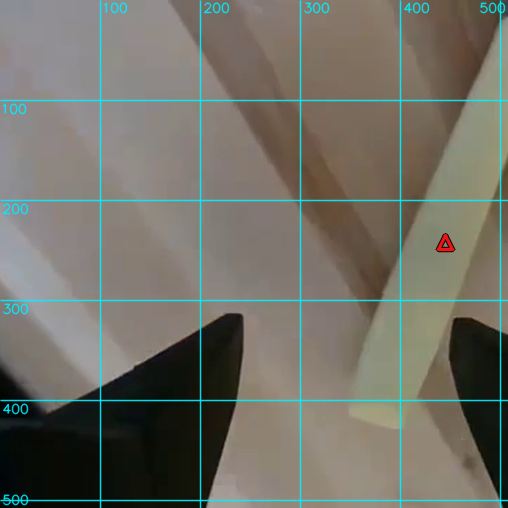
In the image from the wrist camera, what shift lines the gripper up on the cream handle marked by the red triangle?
2.2cm right, 2.2cm up
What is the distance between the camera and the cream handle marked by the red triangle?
around 10.7cm
